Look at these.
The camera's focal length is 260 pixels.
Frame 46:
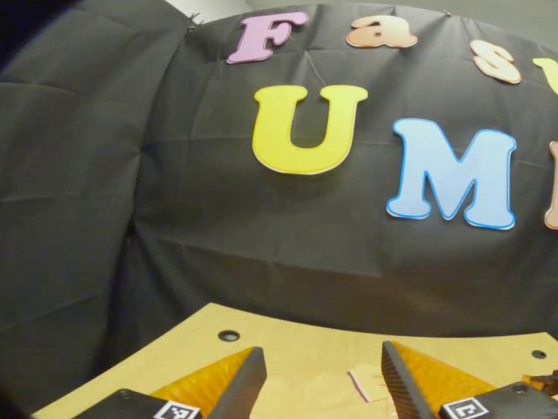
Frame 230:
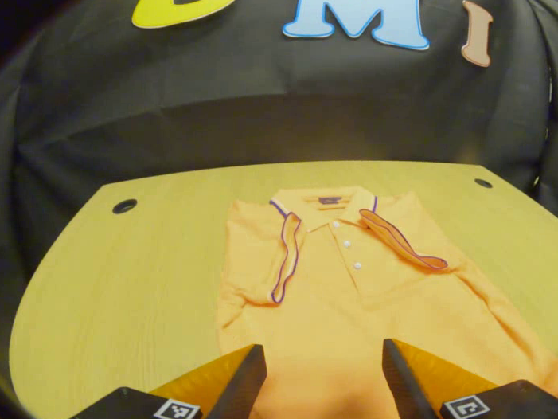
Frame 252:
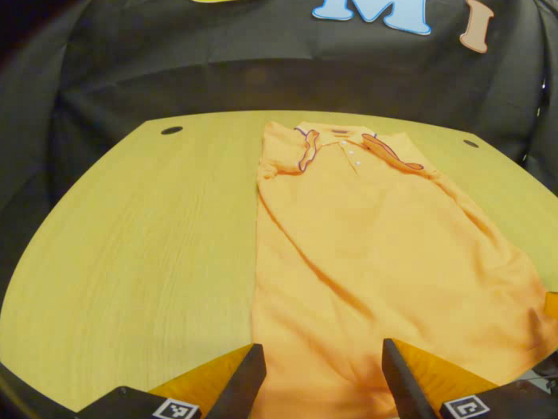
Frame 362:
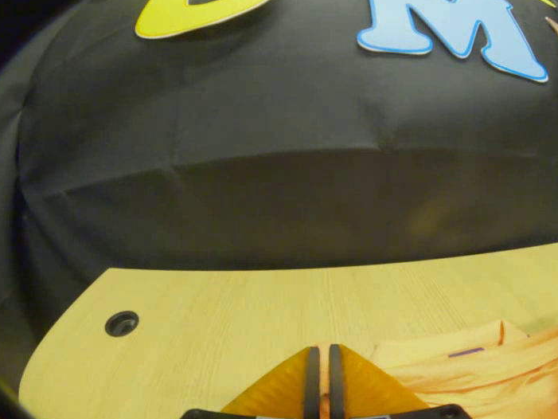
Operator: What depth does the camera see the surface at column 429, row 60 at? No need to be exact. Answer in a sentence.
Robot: The surface at column 429, row 60 is at a depth of 275 millimeters.
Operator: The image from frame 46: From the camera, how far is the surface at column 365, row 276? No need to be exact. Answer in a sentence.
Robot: The surface at column 365, row 276 is at a depth of 651 millimeters.
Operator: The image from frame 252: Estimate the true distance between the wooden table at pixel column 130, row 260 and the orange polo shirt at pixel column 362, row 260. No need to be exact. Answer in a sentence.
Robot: A string stretched from the wooden table at pixel column 130, row 260 to the orange polo shirt at pixel column 362, row 260 would measure 262 millimeters.
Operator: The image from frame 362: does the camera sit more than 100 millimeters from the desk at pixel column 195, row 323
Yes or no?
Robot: Yes
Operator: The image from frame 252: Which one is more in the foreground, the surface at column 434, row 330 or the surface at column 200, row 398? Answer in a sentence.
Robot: Of the surface at column 434, row 330 and the surface at column 200, row 398, the one in front from the camera's view is the surface at column 200, row 398.
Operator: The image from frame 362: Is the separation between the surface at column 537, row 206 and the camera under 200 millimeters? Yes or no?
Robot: No
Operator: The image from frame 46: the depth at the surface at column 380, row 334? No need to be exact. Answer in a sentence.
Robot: The surface at column 380, row 334 appears at a camera distance of 599 millimeters.
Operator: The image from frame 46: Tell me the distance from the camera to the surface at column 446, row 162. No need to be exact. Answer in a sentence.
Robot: The estimated depth of the surface at column 446, row 162 from the camera is 598 millimeters.
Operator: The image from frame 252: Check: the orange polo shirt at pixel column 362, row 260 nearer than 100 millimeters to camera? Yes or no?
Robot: No
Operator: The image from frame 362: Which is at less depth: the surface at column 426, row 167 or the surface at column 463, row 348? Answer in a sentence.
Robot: In the depth comparison of the surface at column 426, row 167 and the surface at column 463, row 348, the closer one is the surface at column 463, row 348.
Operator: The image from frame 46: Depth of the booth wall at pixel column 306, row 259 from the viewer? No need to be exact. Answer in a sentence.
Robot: From the lens, the booth wall at pixel column 306, row 259 is about 715 millimeters away.
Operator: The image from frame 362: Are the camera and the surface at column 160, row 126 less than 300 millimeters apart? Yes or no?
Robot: No
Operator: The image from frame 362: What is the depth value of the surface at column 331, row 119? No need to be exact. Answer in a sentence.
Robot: The distance from the camera to the surface at column 331, row 119 is 325 millimeters.
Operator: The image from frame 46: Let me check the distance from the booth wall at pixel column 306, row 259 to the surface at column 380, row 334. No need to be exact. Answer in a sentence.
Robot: The actual distance between the booth wall at pixel column 306, row 259 and the surface at column 380, row 334 is close to 334 millimeters.
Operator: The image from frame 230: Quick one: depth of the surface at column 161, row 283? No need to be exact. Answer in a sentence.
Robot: Measured from the camera, the surface at column 161, row 283 is 285 millimeters away.
